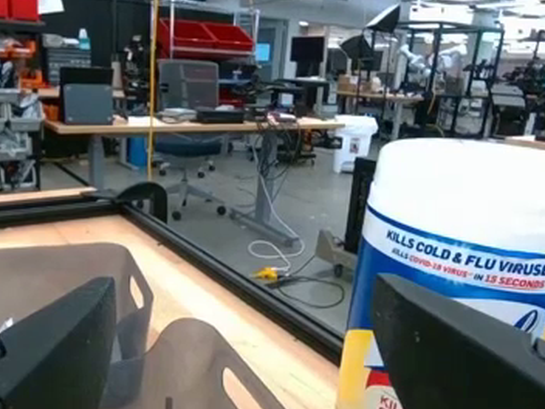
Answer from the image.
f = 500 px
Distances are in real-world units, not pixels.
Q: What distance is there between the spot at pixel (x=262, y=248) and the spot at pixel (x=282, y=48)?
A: 2.91 m
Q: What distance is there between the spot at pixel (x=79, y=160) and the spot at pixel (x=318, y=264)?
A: 1.93 m
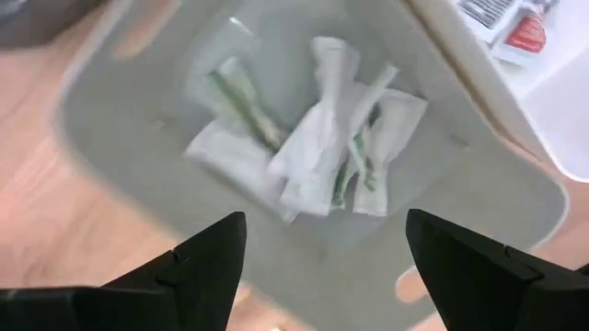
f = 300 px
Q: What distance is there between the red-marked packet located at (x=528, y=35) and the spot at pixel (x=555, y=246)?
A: 0.18 m
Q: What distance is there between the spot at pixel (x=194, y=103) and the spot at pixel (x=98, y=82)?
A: 0.06 m
